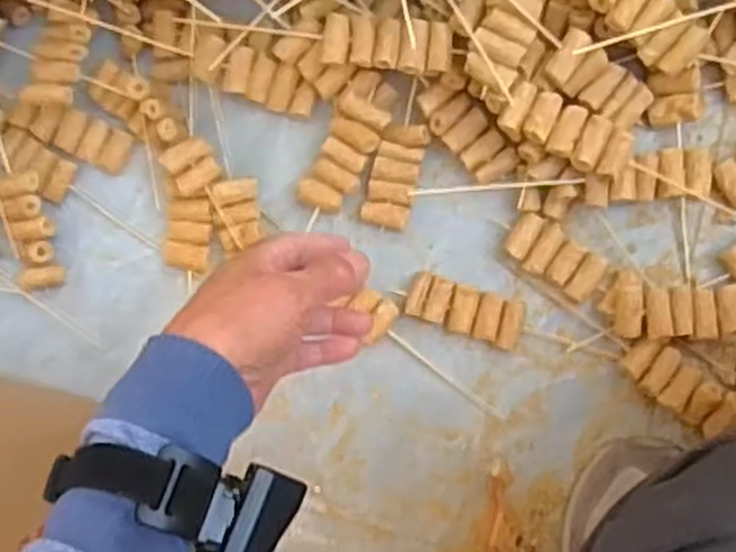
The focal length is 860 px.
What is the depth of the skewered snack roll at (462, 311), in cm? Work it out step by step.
Edge pixels: (405, 291), (523, 330)
True size ≈ 10.0 cm
Size in the image = sqrt((523 - 405)^2 + (330 - 291)^2) = 124 px
Depth = focal length * true size / size in the image = 860 * 10.0 / 124 = 69.4 cm
